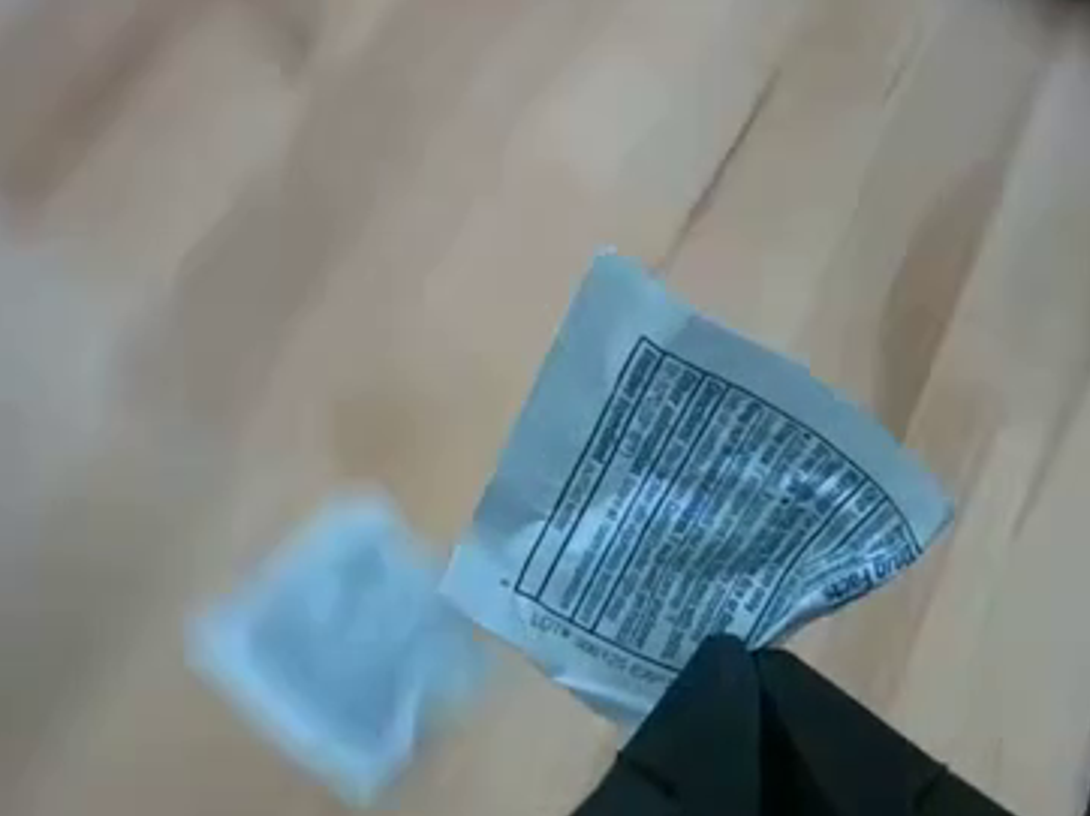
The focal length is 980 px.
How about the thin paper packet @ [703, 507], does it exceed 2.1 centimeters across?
Yes.

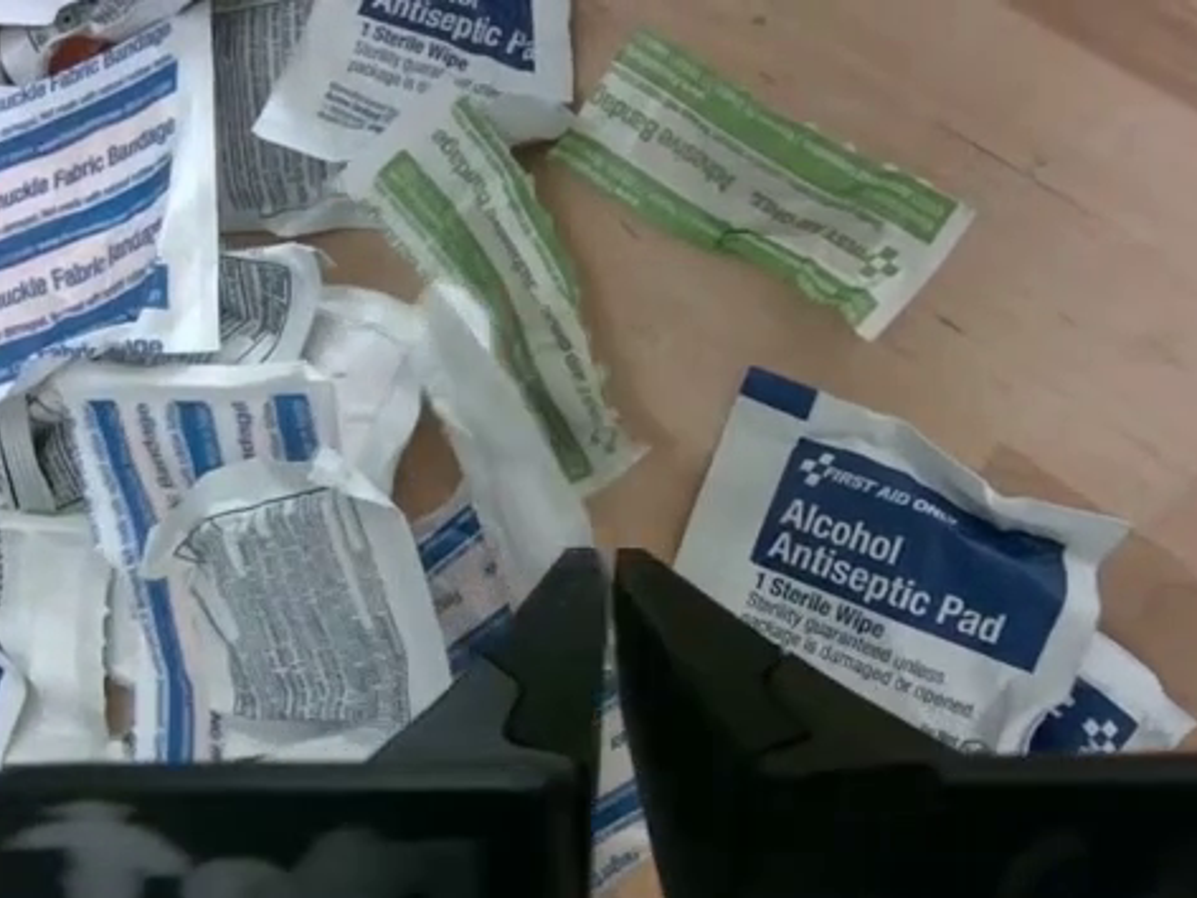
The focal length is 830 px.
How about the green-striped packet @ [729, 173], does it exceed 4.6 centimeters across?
No.

